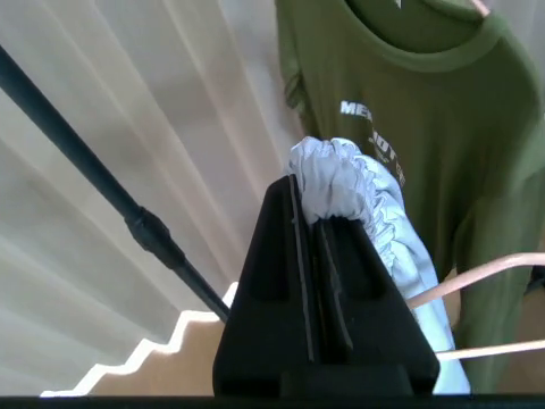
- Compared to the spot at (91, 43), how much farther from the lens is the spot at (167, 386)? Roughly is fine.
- 0.47 metres.
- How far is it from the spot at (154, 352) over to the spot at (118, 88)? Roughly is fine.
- 0.79 metres.
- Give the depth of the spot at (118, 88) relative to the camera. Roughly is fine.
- 0.59 metres.
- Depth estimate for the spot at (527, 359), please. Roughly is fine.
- 0.91 metres.
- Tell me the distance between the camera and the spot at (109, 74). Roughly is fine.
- 0.58 metres.
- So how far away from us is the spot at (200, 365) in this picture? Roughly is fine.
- 1.02 metres.
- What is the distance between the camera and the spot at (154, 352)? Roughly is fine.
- 1.08 metres.
